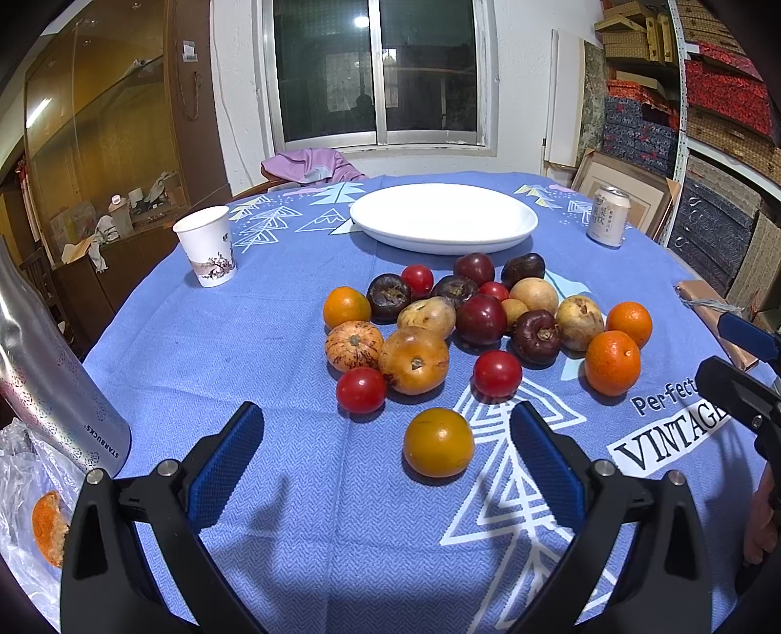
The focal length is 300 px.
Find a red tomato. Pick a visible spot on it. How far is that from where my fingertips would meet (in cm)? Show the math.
Where the fingertips would meet: at (385, 399), depth ≈ 13.1 cm
Red tomato: at (361, 386), depth ≈ 17.2 cm
Ahead = object depth − fingertip depth = 17.2 − 13.1 = 4.1 cm
Right of the fingertips ≈ -1.4 cm
Down from the fingertips ≈ 0.3 cm
Total distance = √(ahead² + right² + down²) = √(4.1² + (-1.4)² + 0.3²) = 4.3 cm
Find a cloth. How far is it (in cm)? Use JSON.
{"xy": [313, 166], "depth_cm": 105.7}
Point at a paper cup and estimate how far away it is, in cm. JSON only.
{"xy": [201, 232], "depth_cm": 27.6}
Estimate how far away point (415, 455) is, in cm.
13.6
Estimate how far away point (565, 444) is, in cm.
7.6
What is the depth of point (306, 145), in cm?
134.6
